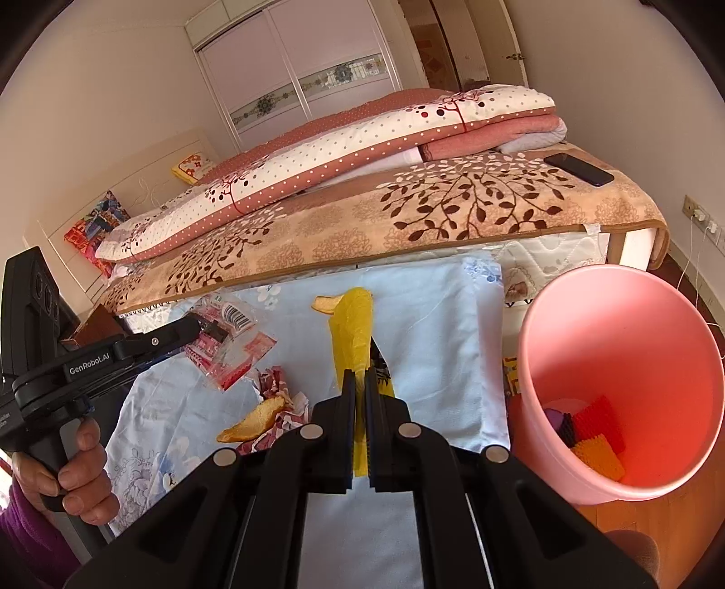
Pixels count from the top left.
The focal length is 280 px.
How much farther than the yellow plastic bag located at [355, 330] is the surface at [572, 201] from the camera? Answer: 0.200 metres
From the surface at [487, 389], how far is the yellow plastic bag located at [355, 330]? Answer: 0.133 metres
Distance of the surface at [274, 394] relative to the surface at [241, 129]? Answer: 3.034 metres
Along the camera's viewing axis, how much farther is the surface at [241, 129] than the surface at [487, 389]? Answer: 2.076 metres
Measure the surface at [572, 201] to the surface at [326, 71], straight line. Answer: 2.508 metres
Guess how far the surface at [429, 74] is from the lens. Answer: 2.301 metres
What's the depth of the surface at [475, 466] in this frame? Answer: 0.067 metres
